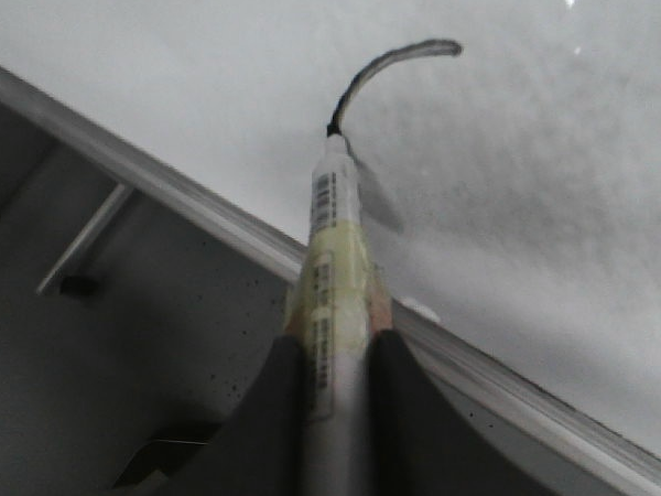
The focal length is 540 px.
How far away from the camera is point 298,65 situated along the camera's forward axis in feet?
0.564

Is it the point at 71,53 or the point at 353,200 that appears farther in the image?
the point at 71,53

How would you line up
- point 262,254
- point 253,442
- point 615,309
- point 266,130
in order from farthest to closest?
point 262,254
point 266,130
point 615,309
point 253,442

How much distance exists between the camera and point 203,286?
1138 millimetres

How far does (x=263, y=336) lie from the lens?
1090 mm

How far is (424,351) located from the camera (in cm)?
20.1

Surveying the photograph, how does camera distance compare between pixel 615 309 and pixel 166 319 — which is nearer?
pixel 615 309

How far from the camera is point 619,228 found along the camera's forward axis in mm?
147

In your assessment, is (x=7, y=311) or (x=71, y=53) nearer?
(x=71, y=53)

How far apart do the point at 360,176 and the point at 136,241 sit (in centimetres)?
109.5

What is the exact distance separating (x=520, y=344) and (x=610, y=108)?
83 mm

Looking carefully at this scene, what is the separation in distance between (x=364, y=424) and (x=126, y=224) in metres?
1.204

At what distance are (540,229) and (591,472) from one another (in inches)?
3.54

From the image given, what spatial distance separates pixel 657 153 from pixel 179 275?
1099 millimetres

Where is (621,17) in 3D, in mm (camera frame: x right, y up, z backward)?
(67, 53, -123)

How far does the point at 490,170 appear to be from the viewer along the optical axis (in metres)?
0.157

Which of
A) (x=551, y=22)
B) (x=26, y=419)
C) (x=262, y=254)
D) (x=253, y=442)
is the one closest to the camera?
(x=253, y=442)

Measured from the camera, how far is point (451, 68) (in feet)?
0.486

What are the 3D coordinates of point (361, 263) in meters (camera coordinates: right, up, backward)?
(0.007, -0.004, -0.126)

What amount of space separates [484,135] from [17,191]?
1355 millimetres

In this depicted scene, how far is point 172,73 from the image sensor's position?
0.658 feet

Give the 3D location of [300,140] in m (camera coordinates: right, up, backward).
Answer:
(-0.011, 0.037, -0.187)

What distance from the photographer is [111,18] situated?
0.663 ft
